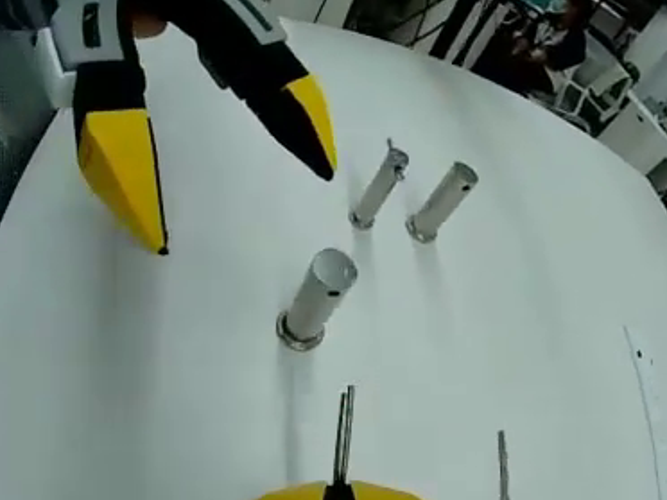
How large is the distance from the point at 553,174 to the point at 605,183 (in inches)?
8.09

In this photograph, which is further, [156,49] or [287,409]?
[156,49]

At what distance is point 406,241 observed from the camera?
271 mm

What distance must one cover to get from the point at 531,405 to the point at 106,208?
0.315m

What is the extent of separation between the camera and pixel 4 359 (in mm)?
138

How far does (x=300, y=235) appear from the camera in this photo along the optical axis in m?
0.243

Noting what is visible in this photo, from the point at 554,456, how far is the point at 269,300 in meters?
0.228

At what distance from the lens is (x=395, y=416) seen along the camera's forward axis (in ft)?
0.632

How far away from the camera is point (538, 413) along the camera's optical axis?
22.5 centimetres

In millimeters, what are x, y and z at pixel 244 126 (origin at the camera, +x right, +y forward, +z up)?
(-70, 291, 102)

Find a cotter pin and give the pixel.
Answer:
(345,434)

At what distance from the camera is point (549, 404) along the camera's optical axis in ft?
0.764

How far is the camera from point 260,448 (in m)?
0.161

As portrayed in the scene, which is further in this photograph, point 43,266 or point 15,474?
point 43,266

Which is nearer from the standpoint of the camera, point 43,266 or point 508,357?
point 43,266

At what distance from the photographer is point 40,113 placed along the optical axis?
241mm

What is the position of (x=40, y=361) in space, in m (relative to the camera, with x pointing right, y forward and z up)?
(-0.151, 0.146, -0.050)

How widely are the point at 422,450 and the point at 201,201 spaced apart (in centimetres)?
20.2
